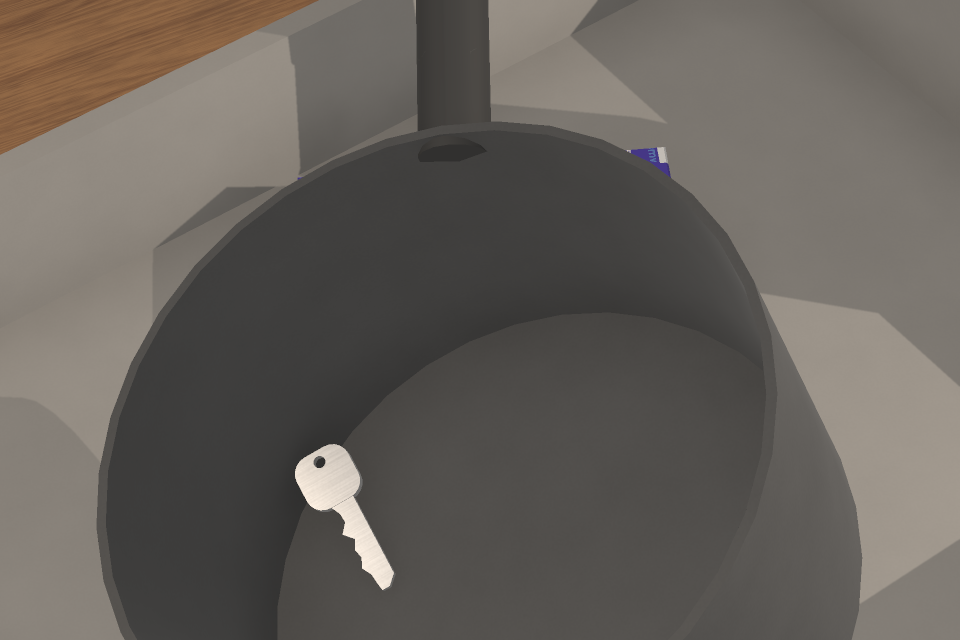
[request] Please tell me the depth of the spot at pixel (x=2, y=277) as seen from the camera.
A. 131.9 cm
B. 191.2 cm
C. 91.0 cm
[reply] C.
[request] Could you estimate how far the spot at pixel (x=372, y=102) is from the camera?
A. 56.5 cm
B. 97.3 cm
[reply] B.
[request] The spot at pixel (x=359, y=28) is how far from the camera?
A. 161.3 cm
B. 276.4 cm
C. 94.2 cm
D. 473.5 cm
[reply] C.
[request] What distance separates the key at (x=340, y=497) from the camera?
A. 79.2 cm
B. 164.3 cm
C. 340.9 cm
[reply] A.
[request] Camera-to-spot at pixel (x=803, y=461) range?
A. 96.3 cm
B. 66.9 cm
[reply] B.
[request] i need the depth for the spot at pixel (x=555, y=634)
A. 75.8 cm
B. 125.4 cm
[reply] A.
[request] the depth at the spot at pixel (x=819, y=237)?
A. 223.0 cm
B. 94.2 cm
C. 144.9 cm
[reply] B.
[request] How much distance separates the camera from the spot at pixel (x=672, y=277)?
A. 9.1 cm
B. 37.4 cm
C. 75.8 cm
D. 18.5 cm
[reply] C.
